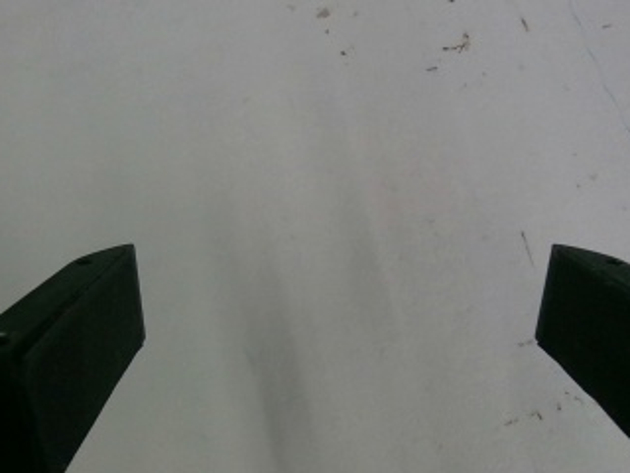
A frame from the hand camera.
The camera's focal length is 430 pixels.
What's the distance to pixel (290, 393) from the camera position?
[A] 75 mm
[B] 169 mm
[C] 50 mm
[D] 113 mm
B
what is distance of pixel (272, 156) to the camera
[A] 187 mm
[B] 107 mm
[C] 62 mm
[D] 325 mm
A
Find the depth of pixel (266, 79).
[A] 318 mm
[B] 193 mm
B
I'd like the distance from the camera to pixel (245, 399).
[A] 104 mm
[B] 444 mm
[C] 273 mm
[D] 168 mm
D
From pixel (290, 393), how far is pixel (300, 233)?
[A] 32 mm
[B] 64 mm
B
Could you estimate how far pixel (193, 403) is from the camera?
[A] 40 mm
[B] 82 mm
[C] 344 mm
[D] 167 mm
D
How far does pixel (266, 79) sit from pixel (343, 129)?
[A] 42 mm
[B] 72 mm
A
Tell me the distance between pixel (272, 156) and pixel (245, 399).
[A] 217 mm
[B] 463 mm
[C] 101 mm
C
